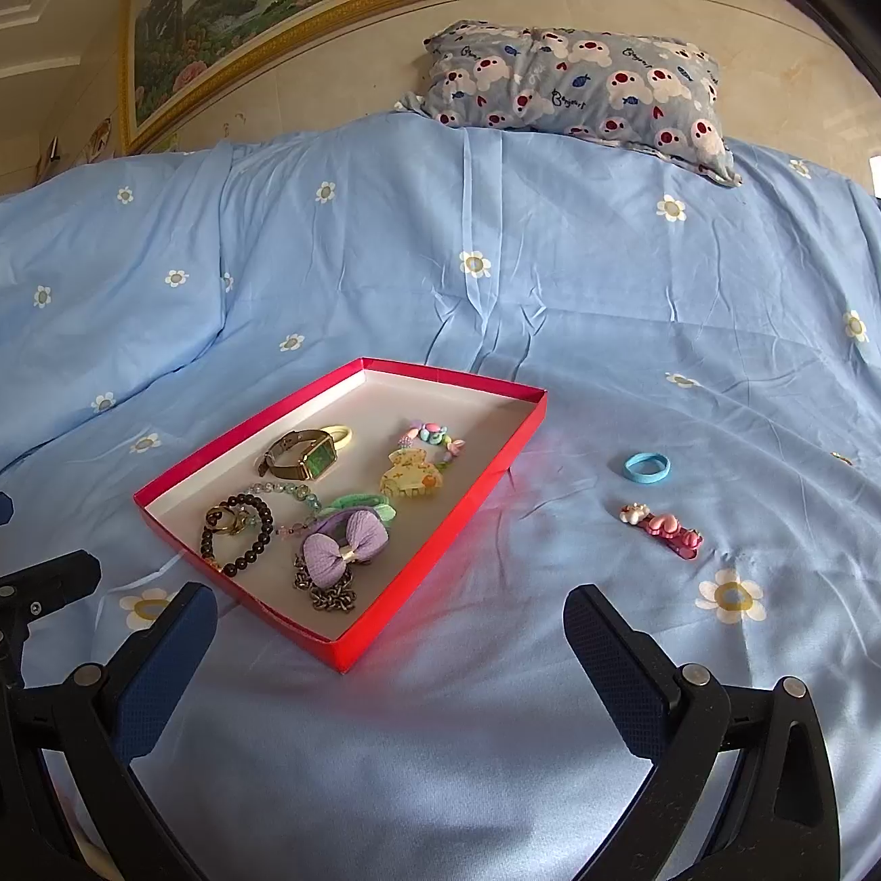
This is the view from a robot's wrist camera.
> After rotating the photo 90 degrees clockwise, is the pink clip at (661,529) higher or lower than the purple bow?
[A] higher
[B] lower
[B]
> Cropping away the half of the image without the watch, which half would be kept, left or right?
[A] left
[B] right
[A]
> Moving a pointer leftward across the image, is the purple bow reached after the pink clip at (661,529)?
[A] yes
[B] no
[A]
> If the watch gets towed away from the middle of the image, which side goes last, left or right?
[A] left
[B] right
[B]
